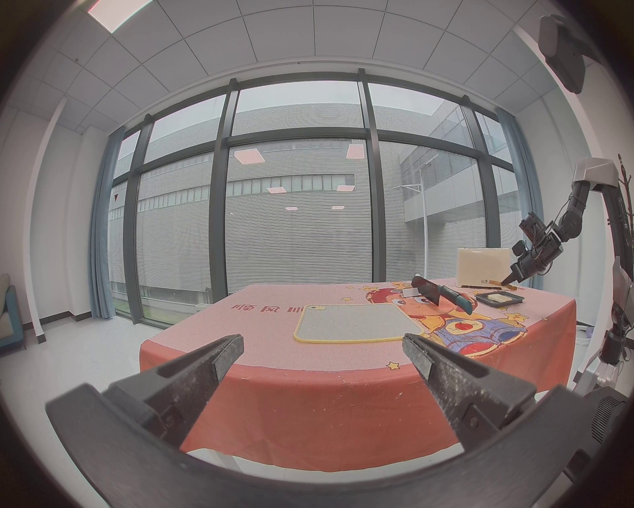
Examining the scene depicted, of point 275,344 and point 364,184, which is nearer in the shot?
point 275,344

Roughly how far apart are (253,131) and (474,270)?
2.066 metres

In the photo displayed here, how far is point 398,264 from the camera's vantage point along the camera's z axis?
149.2cm

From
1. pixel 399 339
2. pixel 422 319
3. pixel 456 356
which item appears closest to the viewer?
pixel 456 356

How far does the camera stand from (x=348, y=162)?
4.911ft

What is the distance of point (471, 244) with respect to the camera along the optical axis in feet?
4.811

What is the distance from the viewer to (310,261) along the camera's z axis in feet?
5.102

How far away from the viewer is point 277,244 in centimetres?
155.6

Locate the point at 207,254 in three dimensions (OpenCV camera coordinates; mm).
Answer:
(-1073, 20, 1527)

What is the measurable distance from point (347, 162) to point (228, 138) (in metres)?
1.214

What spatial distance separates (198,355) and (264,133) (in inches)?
73.05

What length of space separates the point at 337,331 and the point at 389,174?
157.1 centimetres

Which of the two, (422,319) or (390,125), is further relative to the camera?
(390,125)

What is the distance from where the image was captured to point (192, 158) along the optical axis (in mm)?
1479

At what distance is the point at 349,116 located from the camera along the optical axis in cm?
145.7

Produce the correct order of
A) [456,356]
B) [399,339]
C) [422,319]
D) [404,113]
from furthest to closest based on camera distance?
[404,113], [422,319], [399,339], [456,356]

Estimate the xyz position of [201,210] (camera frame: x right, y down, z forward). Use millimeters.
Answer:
(-1155, -427, 1512)

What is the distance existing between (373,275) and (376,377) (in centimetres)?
139.5

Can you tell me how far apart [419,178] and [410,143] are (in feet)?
1.219

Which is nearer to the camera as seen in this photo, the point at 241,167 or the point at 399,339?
the point at 399,339

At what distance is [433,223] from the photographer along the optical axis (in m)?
1.470

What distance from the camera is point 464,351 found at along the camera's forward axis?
0.205m

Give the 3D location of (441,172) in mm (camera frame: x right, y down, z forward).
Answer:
(1285, -820, 1435)
